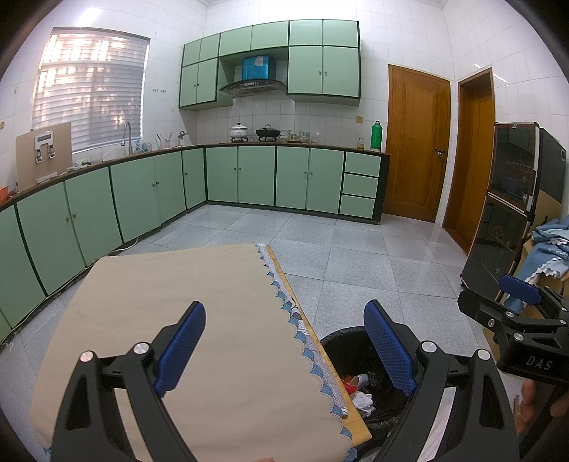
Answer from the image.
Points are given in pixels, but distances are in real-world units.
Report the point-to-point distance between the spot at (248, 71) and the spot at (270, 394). As the crow flies, the spot at (248, 71) to the spot at (270, 394) is 2909 millimeters.
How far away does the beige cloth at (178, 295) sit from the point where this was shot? The scene depth at the beige cloth at (178, 295) is 410 millimeters.
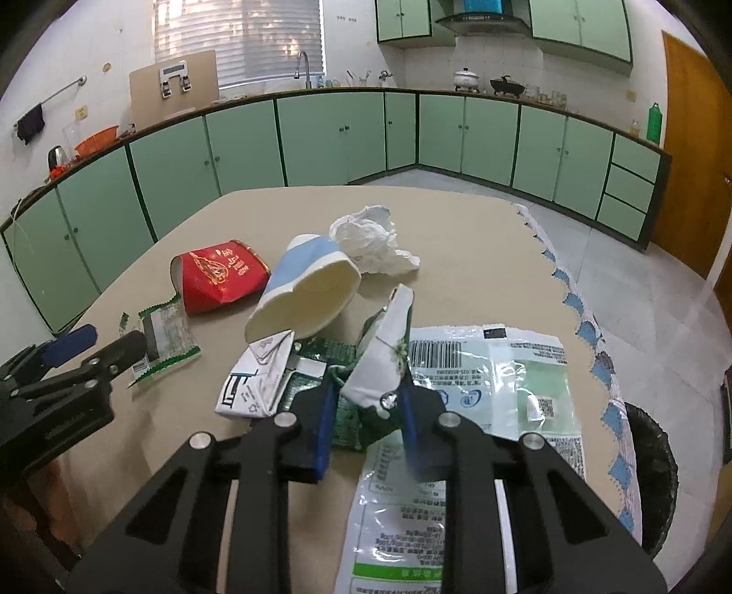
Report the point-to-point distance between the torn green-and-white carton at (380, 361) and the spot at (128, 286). As the crow flies, the torn green-and-white carton at (380, 361) to the spot at (128, 286) is 341 millimeters.
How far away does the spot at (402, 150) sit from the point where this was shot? The scene depth at the spot at (402, 150) is 2152 millimeters.
